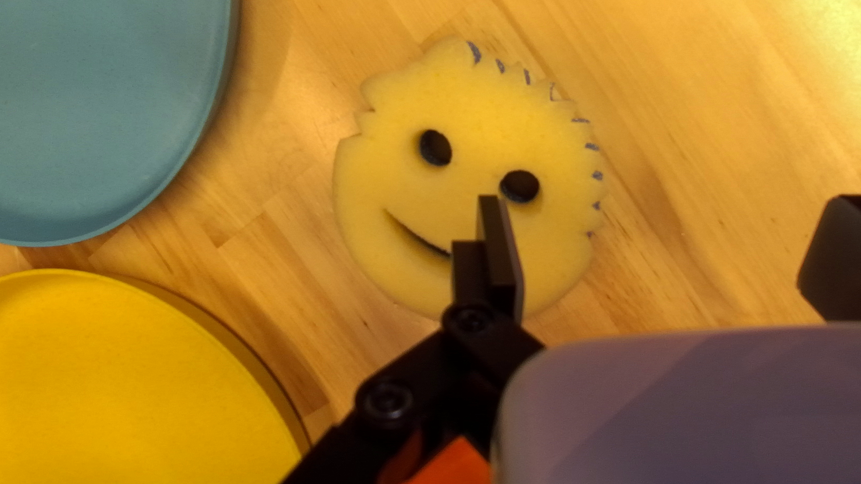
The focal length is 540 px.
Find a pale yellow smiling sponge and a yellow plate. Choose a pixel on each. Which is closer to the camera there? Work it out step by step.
Pale yellow smiling sponge: at (467, 136), depth ≈ 19.2 cm
Yellow plate: at (107, 390), depth ≈ 30.4 cm
Compare the depths: 19.2 < 30.4
Closer to the camera: pale yellow smiling sponge
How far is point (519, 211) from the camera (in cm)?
19.3
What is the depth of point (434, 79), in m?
0.189
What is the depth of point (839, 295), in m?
0.136
